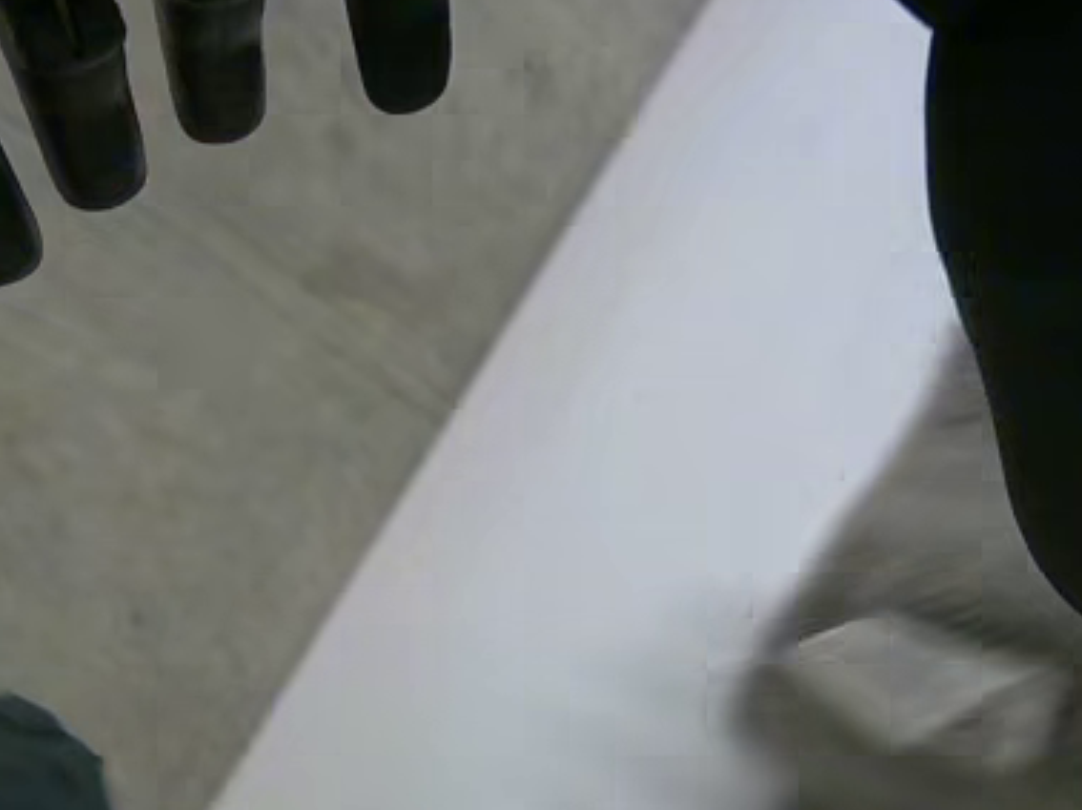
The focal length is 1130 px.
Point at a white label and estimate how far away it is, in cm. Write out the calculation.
Location: (920, 691)
Endpoints: (898, 751), (938, 628)
Size in the image = √((938 − 898)² + (751 − 628)²) = 129 px
Actual size ≈ 3.0 cm
Depth = focal length × actual size ÷ size in the image = 1130 × 3.0 ÷ 129 = 26.3 cm
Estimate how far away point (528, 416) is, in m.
0.580
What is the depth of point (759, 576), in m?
0.326
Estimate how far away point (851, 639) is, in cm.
27.8
